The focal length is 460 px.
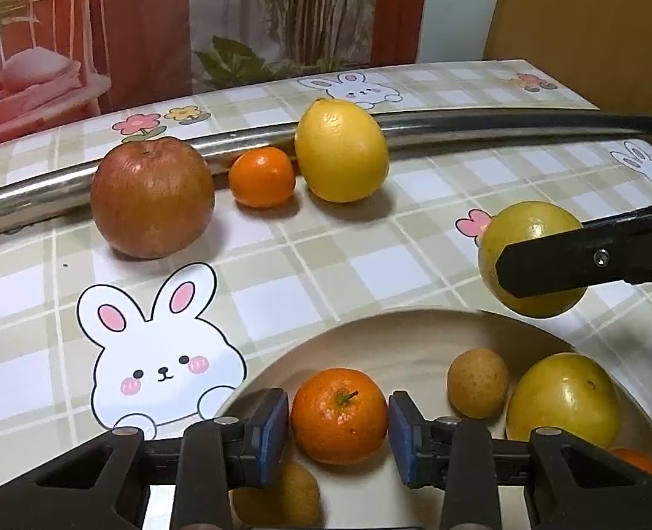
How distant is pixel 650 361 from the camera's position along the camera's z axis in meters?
0.198

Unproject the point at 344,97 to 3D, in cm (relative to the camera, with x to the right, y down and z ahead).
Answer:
(1.5, -14.4, 37.7)

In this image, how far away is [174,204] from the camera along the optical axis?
0.198 metres

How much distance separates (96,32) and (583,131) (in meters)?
0.524

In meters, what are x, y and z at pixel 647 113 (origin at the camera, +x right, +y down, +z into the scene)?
(0.433, -0.213, 0.486)

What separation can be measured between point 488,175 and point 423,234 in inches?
3.66

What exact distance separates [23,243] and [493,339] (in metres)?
0.250

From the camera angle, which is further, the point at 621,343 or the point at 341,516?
the point at 621,343

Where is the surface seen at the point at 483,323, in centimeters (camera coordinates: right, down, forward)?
(6.4, 2.3, 17.9)

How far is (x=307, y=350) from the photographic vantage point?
0.163m

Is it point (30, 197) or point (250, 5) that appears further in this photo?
point (250, 5)

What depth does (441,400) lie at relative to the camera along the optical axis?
173 mm

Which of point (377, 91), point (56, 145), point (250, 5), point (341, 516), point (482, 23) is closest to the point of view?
point (341, 516)

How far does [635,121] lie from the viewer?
0.400 metres

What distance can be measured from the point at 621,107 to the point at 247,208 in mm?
534

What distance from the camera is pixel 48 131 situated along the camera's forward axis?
12.68 inches

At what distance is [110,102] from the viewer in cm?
49.9

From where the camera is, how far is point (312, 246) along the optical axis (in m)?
0.238

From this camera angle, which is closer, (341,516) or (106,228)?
(341,516)

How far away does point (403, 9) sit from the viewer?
1.997 ft

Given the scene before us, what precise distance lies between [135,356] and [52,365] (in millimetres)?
40

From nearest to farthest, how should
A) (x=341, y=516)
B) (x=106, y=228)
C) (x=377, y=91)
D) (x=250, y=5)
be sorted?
(x=341, y=516)
(x=106, y=228)
(x=377, y=91)
(x=250, y=5)

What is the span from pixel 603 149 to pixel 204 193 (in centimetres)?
36.7
